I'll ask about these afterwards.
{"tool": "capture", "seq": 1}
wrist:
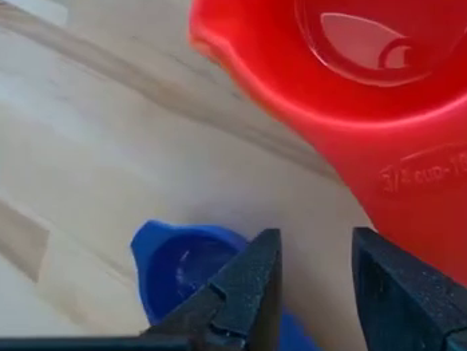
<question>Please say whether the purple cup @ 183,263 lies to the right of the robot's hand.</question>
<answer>no</answer>
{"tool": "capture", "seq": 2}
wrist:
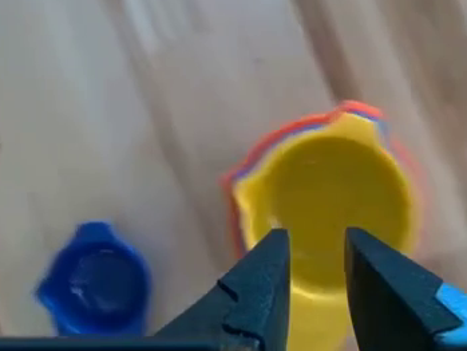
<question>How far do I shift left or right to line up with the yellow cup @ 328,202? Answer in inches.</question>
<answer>right by 0.4 in</answer>
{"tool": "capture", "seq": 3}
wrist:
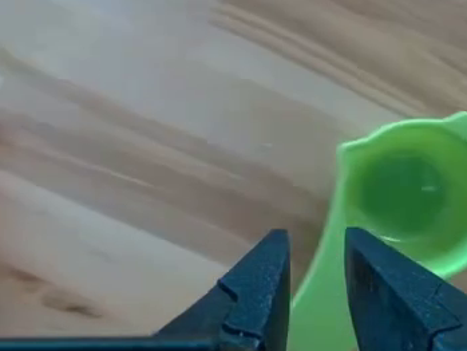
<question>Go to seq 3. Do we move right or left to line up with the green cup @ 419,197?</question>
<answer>right</answer>
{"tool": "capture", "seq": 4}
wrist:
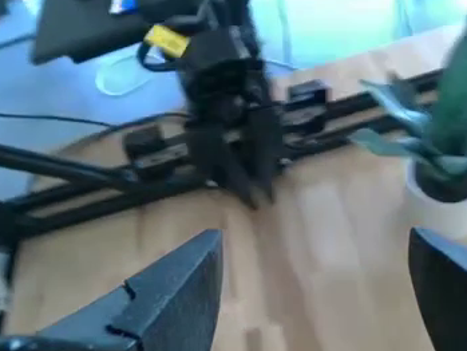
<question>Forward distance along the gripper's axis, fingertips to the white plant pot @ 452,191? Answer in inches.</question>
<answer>12.7 in</answer>
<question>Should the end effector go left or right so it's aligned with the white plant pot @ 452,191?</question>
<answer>right</answer>
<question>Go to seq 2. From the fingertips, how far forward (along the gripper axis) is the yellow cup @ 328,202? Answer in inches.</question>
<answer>3.4 in</answer>
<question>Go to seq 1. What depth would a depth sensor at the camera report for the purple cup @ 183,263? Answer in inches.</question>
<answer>6.8 in</answer>
